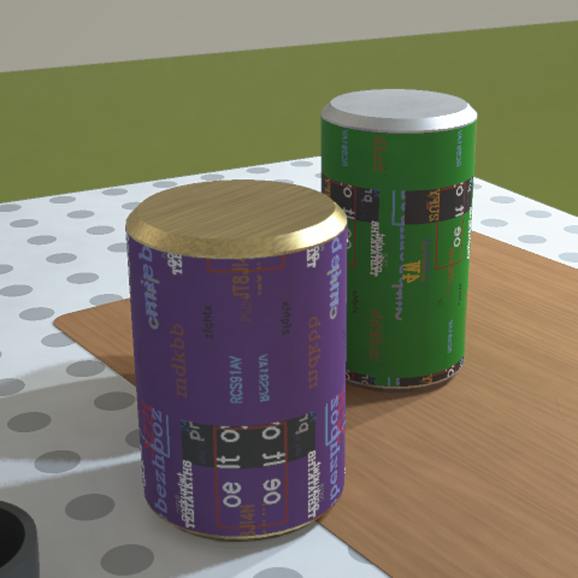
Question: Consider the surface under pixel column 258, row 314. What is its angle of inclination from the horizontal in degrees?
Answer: 90 deg.

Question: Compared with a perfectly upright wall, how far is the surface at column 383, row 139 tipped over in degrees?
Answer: 0 deg.

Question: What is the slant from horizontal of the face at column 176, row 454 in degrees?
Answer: 90 deg.

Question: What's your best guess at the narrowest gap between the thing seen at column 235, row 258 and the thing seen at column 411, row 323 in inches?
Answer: 2.1 in.

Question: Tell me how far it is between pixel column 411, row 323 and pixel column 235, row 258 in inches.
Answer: 5.8 in.

